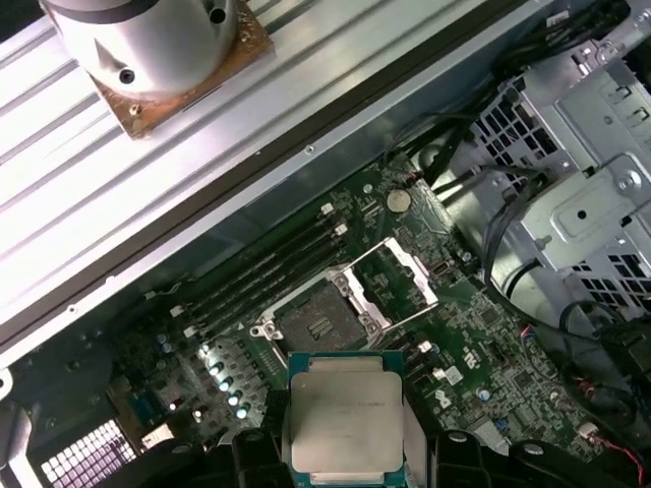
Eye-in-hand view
* **lens-to-cover at pixel <392, 279> distance:** 0.34 meters
* **lens-to-spot at pixel <616, 71> distance:** 0.26 meters
* **lens-to-spot at pixel <424, 157> distance:** 0.36 meters
* **lens-to-spot at pixel <124, 259> distance:** 0.19 meters
